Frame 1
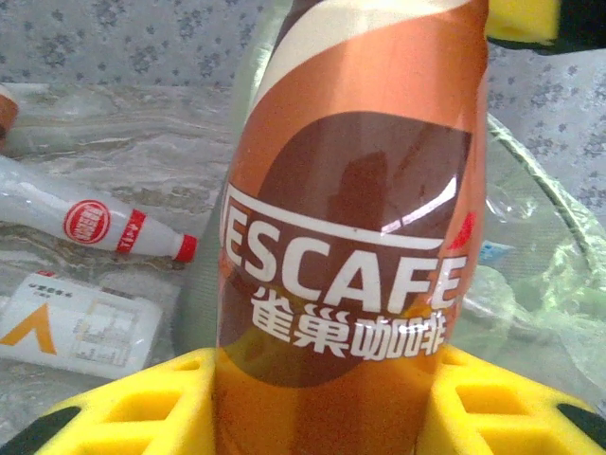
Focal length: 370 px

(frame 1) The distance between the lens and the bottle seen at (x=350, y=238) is 6 cm.
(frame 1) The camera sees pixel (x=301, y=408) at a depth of 6 cm.
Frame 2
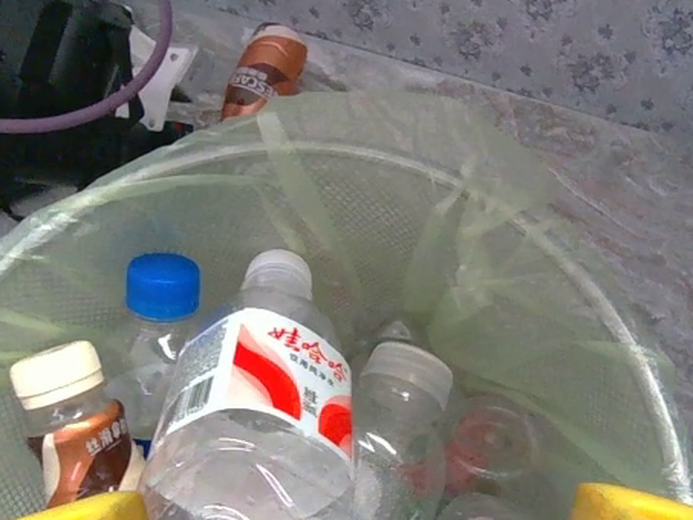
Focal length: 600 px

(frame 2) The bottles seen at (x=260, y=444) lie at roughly 18 cm from the camera.
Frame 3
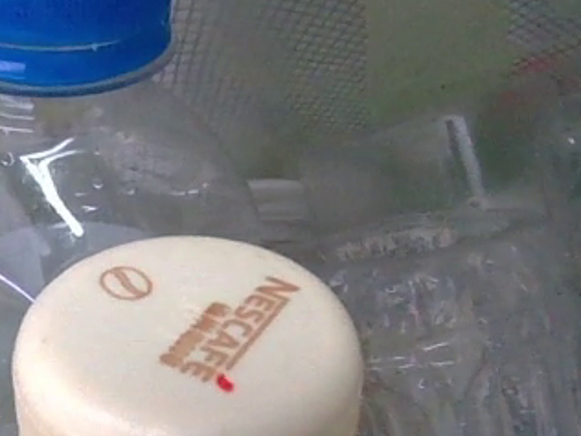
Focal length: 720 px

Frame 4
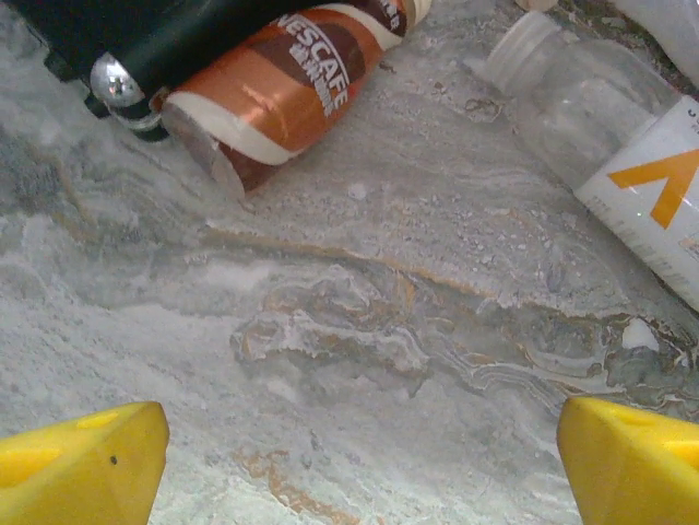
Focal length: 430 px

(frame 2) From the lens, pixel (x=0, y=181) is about 37 cm away.
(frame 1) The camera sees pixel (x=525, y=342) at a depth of 14 cm.
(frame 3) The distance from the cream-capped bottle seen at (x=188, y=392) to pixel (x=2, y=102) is 5 cm.
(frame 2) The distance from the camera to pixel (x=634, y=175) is 54 cm.
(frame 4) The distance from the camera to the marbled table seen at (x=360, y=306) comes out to 23 cm.
